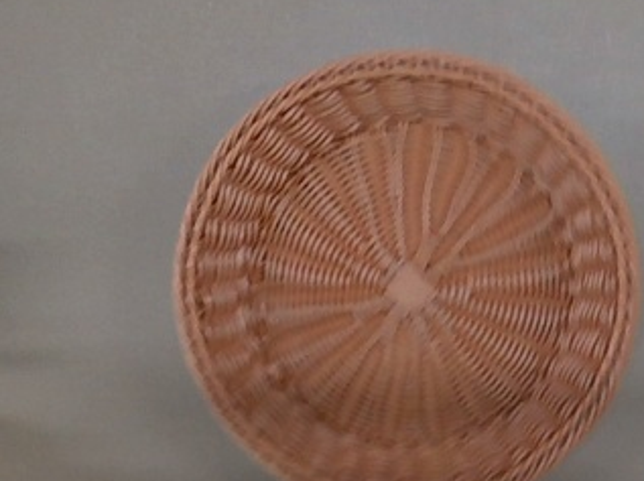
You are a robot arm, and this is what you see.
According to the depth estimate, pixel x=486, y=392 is 524 mm from the camera.
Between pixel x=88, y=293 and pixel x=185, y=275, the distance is 108 mm.
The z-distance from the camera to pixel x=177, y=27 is 569 mm.
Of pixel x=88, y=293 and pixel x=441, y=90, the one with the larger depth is pixel x=88, y=293.
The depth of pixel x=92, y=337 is 586 mm.
